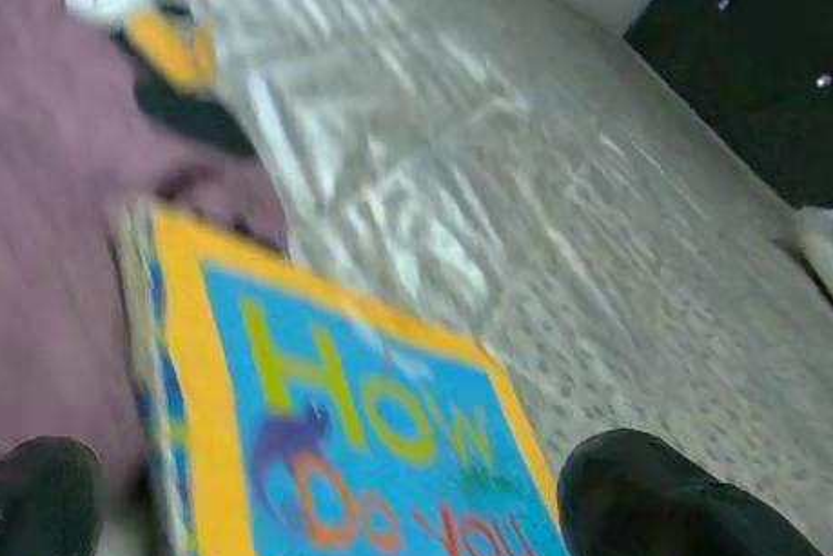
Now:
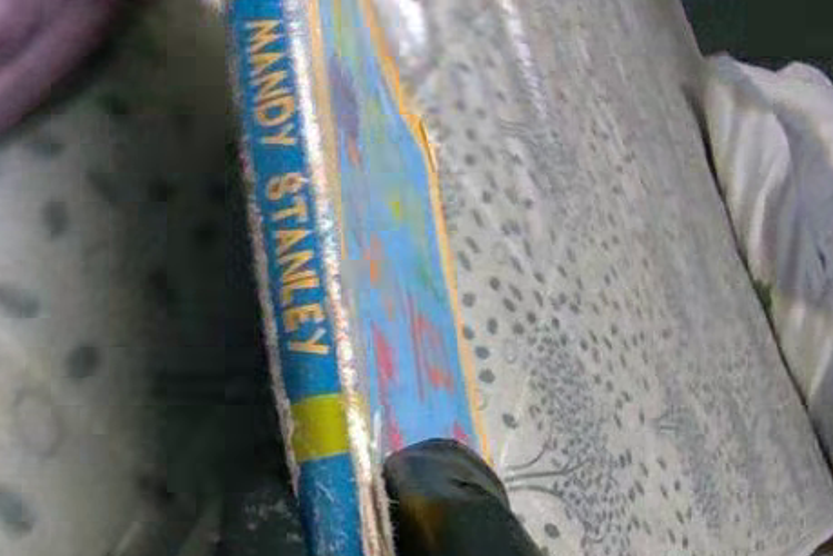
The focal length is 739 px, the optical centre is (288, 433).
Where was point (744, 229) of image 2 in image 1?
out of view
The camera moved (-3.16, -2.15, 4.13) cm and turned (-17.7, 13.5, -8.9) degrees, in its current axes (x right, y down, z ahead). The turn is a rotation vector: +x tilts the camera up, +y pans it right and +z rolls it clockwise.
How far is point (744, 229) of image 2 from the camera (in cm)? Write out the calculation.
Same point in image 1: out of view, so can't triangulate
Depth by eye ≈ 75.2 cm
